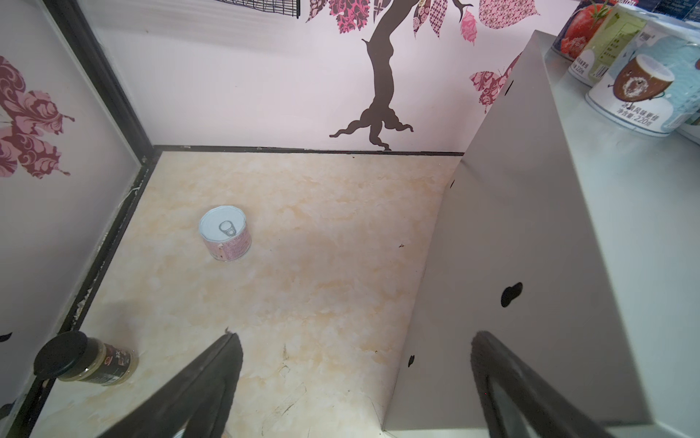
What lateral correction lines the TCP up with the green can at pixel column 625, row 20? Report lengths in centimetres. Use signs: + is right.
27.6
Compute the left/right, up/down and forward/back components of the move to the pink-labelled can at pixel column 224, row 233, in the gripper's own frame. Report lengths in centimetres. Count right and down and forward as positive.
-21.5, 13.3, 29.5
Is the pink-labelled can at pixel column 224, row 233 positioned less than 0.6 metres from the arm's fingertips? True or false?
True
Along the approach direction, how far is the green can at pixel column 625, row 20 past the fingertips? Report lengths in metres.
0.232
